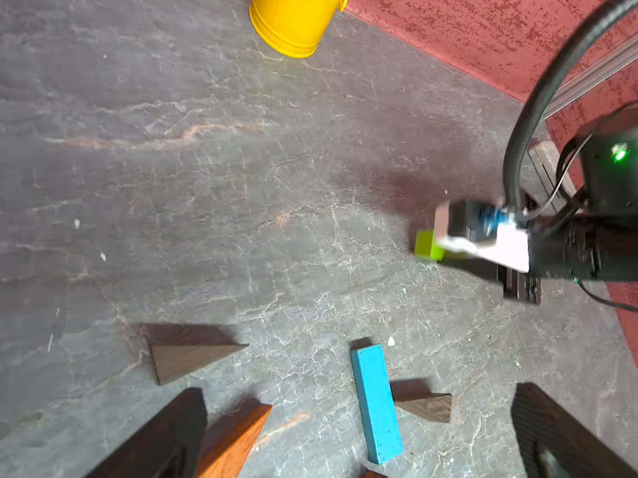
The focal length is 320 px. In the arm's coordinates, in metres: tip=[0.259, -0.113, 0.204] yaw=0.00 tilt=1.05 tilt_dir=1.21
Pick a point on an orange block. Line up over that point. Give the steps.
Orange block: pixel (220, 465)
Spot straight below the gripper: (225, 399)
Error right in the image ≈ -0.002 m
Error up in the image ≈ -0.035 m
Image right, in the arm's axes = (cos(yaw), sin(yaw)) = (cos(0.00), sin(0.00)) = (1.000, 0.000)
Image up, in the arm's axes = (-sin(yaw), cos(yaw)) = (0.000, 1.000)
Move = error right × image right + error up × image up = -0.002 × (1.000, 0.000) + (-0.035) × (0.000, 1.000) = (-0.002, -0.035) m
New position = tip + move = (0.259, -0.113) + (-0.002, -0.035) = (0.257, -0.148) m
Distance to move = √((-0.002)² + (-0.035)²) = 0.035 m
Already lined up (within 0.02 m)? 0.035 ≥ 0.02, so no
